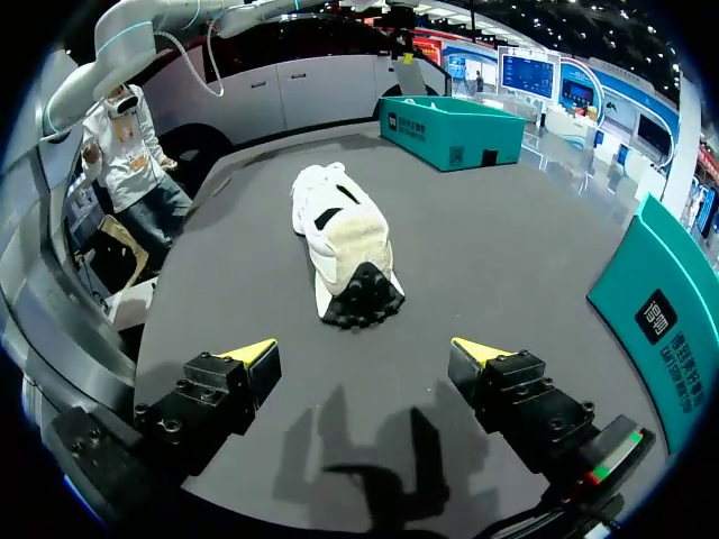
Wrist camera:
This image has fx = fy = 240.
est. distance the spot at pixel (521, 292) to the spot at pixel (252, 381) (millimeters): 294
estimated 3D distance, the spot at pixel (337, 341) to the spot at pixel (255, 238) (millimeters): 237
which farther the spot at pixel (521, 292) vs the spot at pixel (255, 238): spot at pixel (255, 238)
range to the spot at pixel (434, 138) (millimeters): 478
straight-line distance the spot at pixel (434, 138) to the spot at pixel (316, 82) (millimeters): 2237
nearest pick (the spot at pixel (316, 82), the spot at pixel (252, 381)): spot at pixel (252, 381)
